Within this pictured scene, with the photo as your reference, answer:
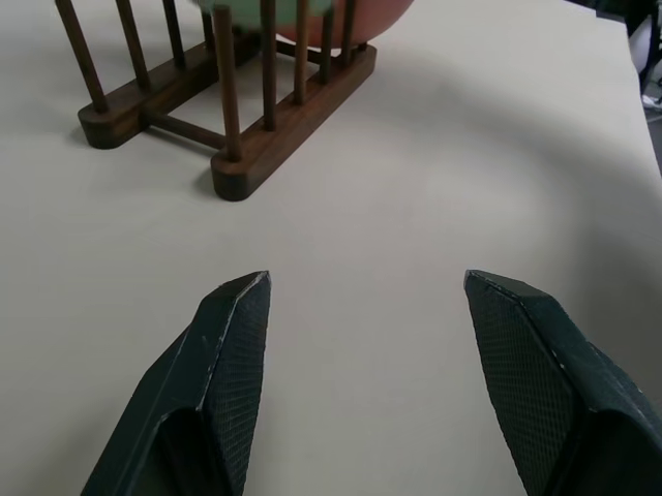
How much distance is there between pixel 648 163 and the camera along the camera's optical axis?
30.2 cm

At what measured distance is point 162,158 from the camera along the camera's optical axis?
0.252 metres

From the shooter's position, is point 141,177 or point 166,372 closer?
point 166,372

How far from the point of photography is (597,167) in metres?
0.291

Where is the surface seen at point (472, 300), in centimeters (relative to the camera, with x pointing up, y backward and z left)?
(-1.3, -10.2, -3.5)

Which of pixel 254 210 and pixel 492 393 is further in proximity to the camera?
pixel 254 210

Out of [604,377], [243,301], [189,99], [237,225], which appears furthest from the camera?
[189,99]

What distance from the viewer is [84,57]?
22.6 centimetres

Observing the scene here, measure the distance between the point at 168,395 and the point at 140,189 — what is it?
198 millimetres

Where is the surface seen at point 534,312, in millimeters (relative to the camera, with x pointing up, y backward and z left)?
(-11, -72, -36)

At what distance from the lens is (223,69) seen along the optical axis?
0.191 metres

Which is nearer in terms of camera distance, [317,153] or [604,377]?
[604,377]

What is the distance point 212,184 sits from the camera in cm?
24.1

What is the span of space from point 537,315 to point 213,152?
0.232m

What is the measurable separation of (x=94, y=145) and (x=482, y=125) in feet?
0.888

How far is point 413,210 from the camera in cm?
23.9

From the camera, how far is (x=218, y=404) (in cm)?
6.4

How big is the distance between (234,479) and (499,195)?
236 mm

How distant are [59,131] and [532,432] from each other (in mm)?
300

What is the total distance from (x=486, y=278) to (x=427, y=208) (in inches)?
6.00

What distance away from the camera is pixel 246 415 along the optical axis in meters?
0.076

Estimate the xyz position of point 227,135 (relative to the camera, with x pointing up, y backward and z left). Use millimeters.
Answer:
(60, -216, 55)

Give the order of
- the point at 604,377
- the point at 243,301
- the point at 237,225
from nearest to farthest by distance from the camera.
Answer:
the point at 604,377 → the point at 243,301 → the point at 237,225
